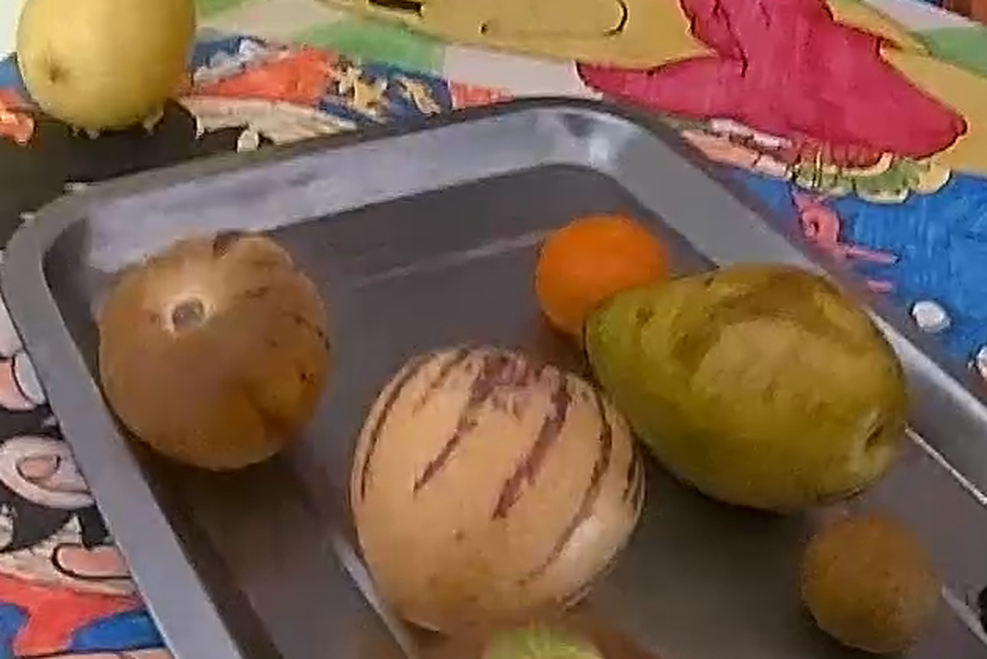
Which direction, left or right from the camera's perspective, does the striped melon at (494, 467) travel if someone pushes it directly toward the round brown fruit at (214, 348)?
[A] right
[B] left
[B] left
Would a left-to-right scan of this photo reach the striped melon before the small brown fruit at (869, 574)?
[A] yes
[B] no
[A] yes
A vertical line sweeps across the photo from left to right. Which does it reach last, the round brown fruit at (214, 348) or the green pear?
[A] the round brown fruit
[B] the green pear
[B] the green pear
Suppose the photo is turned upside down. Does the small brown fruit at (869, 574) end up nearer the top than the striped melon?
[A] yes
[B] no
[A] yes
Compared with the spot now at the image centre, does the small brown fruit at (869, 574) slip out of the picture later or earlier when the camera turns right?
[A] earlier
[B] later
[B] later
